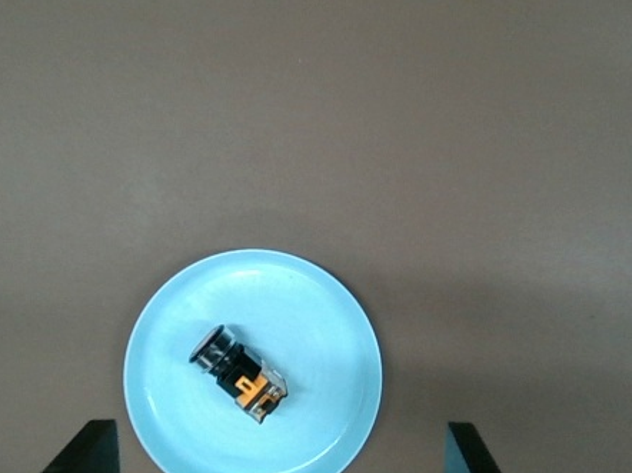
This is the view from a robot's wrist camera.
Does the spot at (561, 226) sit beyond the 0.22m mark from the camera?
=> yes
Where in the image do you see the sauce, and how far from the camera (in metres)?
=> not in this picture
What's the range from the camera to the spot at (536, 462)? I need it in metres.
=> 0.414
Please tell me the depth of the plate at pixel (296, 443) as seen from the camera. I need it in metres.
=> 0.410
